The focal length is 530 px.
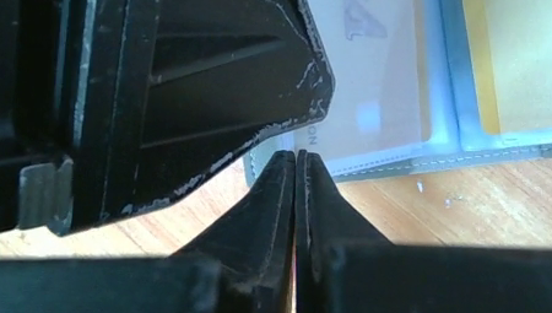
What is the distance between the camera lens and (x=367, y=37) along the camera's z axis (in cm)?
16.0

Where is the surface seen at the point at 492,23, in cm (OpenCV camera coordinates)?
(7.0, -4.3, 16.4)

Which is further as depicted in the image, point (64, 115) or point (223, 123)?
point (223, 123)

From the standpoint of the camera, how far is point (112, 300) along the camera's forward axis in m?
0.034

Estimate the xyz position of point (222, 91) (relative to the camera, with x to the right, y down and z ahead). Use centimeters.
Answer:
(-1.1, -1.3, 10.7)

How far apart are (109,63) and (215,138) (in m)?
0.043

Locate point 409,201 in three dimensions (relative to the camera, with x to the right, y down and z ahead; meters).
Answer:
(0.048, 0.016, 0.189)

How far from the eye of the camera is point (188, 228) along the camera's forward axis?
0.216m

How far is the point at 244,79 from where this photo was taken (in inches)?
4.36

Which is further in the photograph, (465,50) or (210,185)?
(210,185)

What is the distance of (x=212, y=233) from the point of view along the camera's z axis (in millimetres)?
91

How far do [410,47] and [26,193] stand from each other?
5.22 inches

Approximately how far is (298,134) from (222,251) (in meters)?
0.073

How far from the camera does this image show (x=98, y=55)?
65mm

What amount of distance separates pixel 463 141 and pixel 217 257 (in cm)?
12.2

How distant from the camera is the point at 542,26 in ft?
0.522

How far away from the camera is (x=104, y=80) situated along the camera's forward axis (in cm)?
6.8

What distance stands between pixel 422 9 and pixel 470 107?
36 millimetres

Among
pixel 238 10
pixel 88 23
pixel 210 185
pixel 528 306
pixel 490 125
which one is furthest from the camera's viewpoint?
pixel 210 185

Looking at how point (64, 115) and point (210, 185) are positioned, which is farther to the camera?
point (210, 185)

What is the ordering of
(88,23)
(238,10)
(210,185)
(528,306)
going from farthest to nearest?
(210,185), (238,10), (88,23), (528,306)

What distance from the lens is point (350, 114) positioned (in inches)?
6.25

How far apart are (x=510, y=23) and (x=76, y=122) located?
0.143 meters
